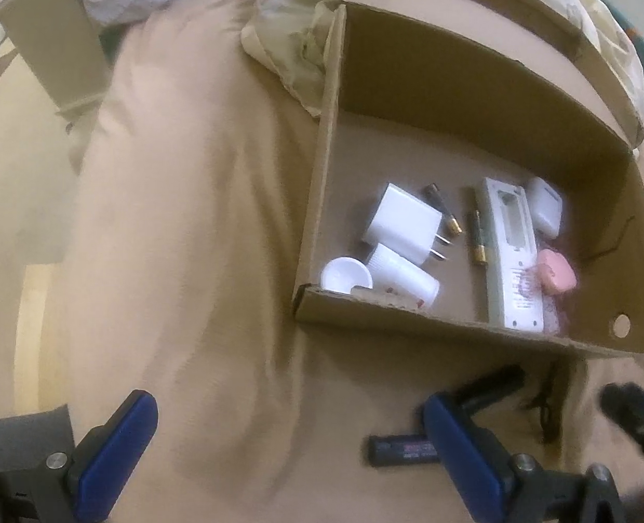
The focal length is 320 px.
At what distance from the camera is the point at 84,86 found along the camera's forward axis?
56.4 cm

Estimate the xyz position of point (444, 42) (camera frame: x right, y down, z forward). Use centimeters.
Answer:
(8.4, -14.7, 16.5)

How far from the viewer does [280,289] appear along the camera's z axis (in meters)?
0.197

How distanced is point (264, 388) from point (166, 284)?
91 millimetres

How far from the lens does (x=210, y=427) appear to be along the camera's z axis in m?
0.165

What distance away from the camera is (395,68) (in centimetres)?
19.6

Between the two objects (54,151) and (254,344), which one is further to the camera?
(54,151)

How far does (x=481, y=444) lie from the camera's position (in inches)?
2.85

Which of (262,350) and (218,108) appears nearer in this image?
(262,350)

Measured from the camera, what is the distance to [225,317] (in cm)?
18.8

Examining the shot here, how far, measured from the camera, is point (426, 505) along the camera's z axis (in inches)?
6.44

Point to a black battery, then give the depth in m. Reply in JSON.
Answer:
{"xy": [399, 451], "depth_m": 0.168}

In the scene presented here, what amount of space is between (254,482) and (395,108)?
28.8 cm

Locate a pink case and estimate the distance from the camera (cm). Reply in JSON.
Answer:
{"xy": [554, 270], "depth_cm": 19.8}

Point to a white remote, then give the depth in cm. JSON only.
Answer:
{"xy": [510, 252], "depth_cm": 21.2}

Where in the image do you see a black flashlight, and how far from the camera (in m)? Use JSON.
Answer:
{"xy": [492, 387], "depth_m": 0.192}

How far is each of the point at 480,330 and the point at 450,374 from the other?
3.98 inches

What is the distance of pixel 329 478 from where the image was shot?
0.165 m

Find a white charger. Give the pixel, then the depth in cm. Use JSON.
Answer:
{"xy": [401, 221], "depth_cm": 19.7}

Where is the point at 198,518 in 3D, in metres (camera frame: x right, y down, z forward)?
(-0.075, 0.160, 0.142)

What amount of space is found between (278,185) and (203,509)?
0.224 meters

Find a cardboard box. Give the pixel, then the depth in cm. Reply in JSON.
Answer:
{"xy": [321, 164], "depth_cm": 11.4}

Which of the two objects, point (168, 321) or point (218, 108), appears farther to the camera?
point (218, 108)
